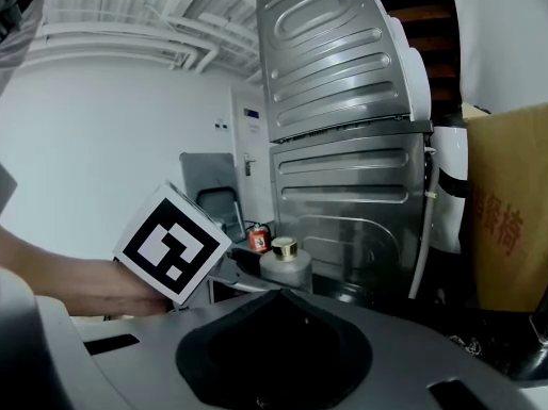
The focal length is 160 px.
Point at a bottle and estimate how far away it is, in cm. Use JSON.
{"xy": [287, 265], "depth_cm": 17.4}
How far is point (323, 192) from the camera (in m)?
0.490
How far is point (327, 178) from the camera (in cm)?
46.8
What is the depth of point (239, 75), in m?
1.887
